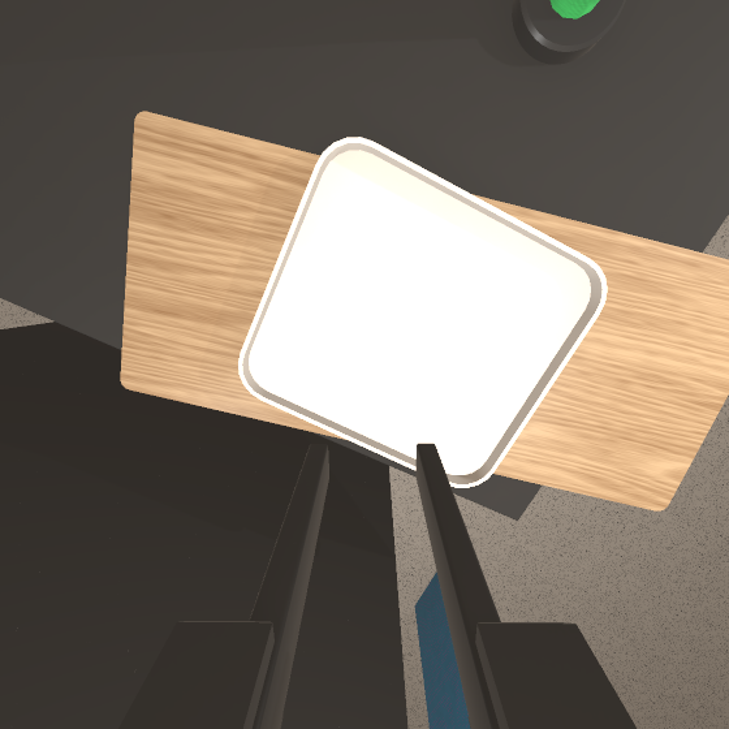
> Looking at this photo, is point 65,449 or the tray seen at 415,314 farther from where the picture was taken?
point 65,449
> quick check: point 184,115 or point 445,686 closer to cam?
point 184,115
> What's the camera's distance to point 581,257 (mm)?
336
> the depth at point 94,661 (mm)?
410
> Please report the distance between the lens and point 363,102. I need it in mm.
328
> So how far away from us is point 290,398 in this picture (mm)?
403
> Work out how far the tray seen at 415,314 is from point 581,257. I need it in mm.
169
